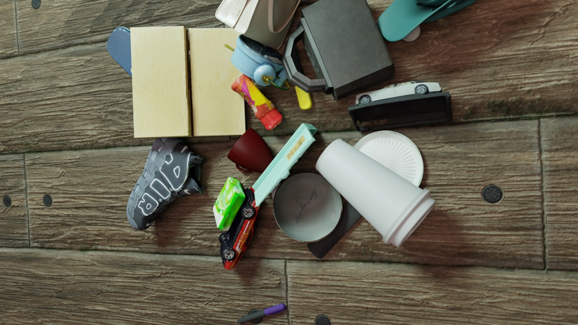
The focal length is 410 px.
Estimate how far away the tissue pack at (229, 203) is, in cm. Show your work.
Opposite edges: (239, 181), (216, 226)
Real size across the view: about 11.5 cm
Apparent size = sqrt((239 - 216)^2 + (226 - 181)^2) = 51 px
Depth = focal length * real size / apparent size = 410 * 11.5 / 51 = 92.5 cm
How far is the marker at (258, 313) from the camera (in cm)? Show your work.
Opposite edges: (237, 321), (286, 306)
Real size across the view: about 12.1 cm
Apparent size = sqrt((286 - 237)^2 + (321 - 306)^2) = 51 px
Depth = focal length * real size / apparent size = 410 * 12.1 / 51 = 97.3 cm
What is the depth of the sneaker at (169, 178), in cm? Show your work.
Opposite edges: (181, 140), (141, 230)
Real size across the view: about 24.1 cm
Apparent size = sqrt((181 - 141)^2 + (230 - 140)^2) = 98 px
Depth = focal length * real size / apparent size = 410 * 24.1 / 98 = 100.8 cm
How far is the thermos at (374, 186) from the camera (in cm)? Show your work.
Opposite edges: (327, 146), (418, 226)
Real size across the view: about 23.8 cm
Apparent size = sqrt((418 - 327)^2 + (226 - 146)^2) = 121 px
Depth = focal length * real size / apparent size = 410 * 23.8 / 121 = 80.6 cm
